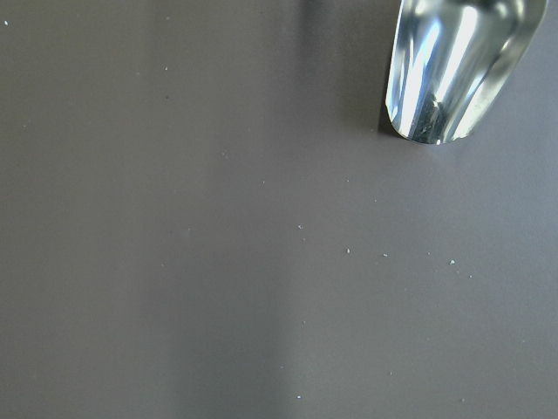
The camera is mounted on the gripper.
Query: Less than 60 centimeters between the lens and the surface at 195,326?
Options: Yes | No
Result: Yes
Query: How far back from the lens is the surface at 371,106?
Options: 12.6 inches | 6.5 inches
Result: 12.6 inches
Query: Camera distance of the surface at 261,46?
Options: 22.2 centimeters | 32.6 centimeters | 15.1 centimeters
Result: 32.6 centimeters
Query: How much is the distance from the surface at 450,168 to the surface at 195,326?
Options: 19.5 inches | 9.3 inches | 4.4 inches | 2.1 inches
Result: 9.3 inches
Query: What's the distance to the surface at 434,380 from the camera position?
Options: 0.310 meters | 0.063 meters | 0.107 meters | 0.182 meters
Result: 0.310 meters
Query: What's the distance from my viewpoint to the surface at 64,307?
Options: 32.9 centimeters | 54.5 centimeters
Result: 32.9 centimeters
